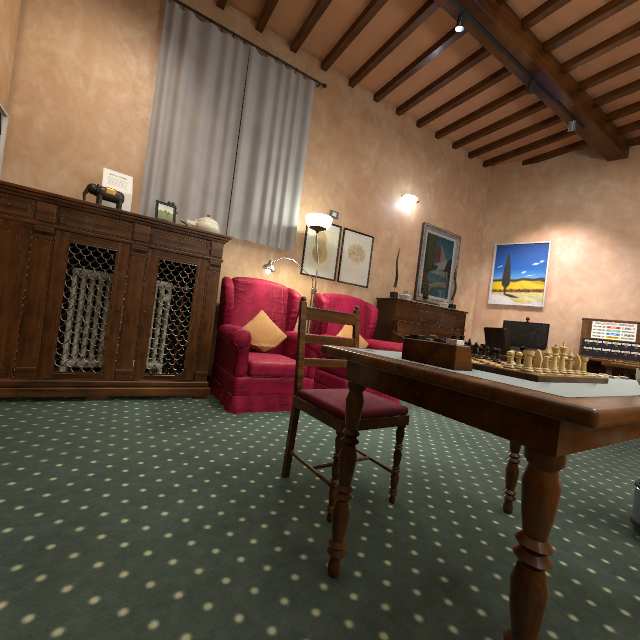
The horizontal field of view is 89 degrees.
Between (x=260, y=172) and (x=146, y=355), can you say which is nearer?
(x=146, y=355)

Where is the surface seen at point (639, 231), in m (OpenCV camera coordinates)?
(4.497, -1.246, 4.532)

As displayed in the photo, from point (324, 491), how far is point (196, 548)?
0.66 m

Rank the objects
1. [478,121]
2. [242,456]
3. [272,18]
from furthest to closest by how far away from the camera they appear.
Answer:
[478,121] > [272,18] > [242,456]

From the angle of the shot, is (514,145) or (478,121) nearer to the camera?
(478,121)

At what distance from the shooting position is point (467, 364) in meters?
0.77

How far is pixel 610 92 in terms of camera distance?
385.2 centimetres

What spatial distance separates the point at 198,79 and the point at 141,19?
63.5 centimetres

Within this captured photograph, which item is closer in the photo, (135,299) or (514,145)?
(135,299)

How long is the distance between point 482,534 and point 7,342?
313.6cm

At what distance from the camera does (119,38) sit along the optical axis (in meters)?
2.91

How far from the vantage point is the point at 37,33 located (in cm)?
262.5

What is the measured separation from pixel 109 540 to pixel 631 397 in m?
1.53

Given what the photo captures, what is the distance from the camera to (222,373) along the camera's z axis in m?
2.95

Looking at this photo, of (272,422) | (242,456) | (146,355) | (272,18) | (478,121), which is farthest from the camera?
(478,121)

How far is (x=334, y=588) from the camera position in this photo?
1.01 m

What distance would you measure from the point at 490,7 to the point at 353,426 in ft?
12.83

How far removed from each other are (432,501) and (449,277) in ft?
14.40

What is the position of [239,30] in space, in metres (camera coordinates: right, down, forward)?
(-0.859, -3.090, 3.436)

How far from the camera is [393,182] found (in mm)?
4654

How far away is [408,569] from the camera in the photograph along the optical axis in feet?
3.69

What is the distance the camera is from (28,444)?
1679 mm

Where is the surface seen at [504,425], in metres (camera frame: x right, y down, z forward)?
(0.357, 0.204, 0.623)
